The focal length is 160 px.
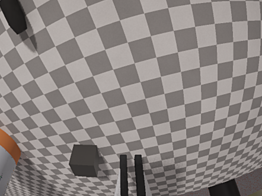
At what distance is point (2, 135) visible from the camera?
0.108 metres

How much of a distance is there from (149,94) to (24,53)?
0.081m

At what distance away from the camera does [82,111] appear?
10.2 centimetres

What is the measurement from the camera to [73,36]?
7.4 centimetres

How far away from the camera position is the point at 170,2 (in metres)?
0.066

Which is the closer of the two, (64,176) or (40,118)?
(40,118)

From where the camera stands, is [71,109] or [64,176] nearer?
[71,109]

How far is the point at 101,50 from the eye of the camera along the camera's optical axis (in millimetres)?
80

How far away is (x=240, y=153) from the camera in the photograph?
14.6cm

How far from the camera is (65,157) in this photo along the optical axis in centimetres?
13.3

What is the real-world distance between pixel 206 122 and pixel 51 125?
121 millimetres

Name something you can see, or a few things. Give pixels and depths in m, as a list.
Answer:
- plug (9, 3): 0.051 m
- cube (84, 160): 0.109 m

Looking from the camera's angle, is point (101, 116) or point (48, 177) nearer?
point (101, 116)

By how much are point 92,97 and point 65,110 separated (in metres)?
0.023

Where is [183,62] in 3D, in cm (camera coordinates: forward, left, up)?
(8.5, -3.0, 2.1)

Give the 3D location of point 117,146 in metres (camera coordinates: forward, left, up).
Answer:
(0.125, 0.011, -0.040)

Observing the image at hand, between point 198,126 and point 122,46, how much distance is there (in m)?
0.083

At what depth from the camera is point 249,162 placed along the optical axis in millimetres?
165
